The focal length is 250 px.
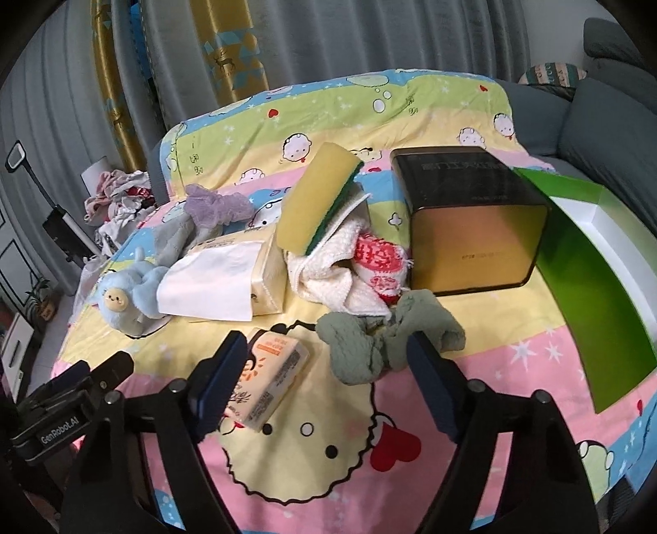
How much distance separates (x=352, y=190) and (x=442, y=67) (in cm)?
110.7

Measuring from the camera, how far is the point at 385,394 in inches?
6.15

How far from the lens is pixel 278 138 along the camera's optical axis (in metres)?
0.538

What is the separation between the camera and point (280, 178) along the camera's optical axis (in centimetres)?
48.3

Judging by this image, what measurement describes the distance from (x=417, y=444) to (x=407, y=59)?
1.194 metres

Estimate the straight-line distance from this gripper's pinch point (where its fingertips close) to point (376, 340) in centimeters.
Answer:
4.3

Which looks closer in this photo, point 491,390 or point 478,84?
point 491,390

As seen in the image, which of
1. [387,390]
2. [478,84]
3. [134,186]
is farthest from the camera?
[134,186]

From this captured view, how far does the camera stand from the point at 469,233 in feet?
0.540

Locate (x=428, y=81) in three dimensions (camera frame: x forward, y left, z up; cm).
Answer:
(46.9, -24.9, 47.0)

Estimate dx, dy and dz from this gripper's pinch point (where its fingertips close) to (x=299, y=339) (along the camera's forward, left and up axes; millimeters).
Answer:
(77, 26, -23)

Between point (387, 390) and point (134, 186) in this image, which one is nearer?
point (387, 390)

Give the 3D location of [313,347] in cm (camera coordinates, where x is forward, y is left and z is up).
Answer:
(19.7, 1.3, -6.4)

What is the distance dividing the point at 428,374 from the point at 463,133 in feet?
2.069

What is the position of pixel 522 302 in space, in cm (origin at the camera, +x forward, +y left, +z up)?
(17.8, -17.5, -3.0)

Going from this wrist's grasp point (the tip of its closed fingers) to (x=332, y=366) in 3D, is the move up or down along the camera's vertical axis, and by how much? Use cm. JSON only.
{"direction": "down", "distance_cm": 2.3}

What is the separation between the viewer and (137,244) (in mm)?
423

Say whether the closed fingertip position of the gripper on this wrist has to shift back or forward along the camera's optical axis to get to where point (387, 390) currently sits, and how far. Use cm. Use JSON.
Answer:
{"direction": "forward", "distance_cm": 3.0}

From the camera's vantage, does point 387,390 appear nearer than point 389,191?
Yes

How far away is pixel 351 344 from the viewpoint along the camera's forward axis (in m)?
0.148

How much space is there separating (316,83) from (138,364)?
71.9 cm

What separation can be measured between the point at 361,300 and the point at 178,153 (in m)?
0.642

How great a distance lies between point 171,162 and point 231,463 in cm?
69.1

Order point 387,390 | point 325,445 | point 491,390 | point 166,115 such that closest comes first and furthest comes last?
point 491,390
point 325,445
point 387,390
point 166,115

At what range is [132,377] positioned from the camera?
0.197m

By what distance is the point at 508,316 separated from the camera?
0.570 feet

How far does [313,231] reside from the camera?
0.196 m
